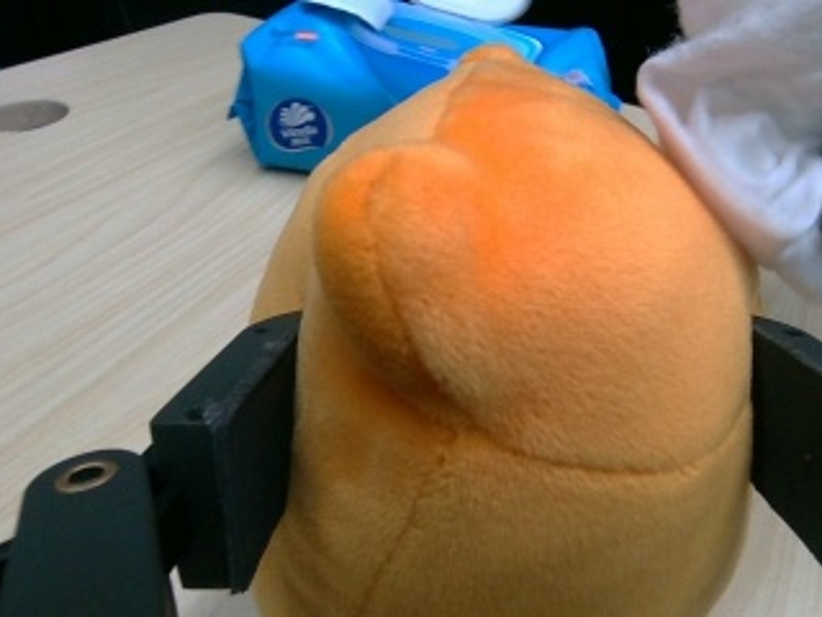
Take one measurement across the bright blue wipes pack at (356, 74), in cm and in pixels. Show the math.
Real size ≈ 21.0 cm
Edges: (234, 100), (582, 28)
Size in pixels = √((582 - 234)² + (100 - 28)²) = 355 px
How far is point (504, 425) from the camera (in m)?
0.063
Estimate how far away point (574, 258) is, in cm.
6.4
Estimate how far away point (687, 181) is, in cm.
9.2
